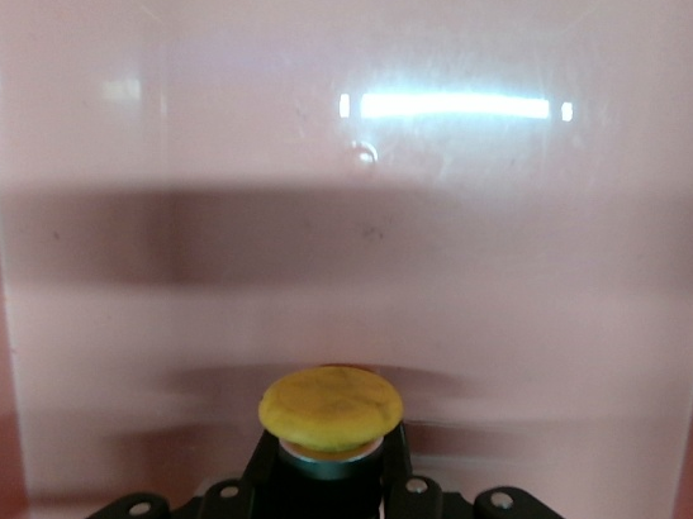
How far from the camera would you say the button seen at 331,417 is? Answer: That's 124 millimeters.
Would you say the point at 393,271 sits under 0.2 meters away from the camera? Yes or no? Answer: Yes.
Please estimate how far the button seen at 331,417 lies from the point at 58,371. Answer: Close to 93 millimeters.
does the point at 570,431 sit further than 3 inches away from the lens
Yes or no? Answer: Yes.
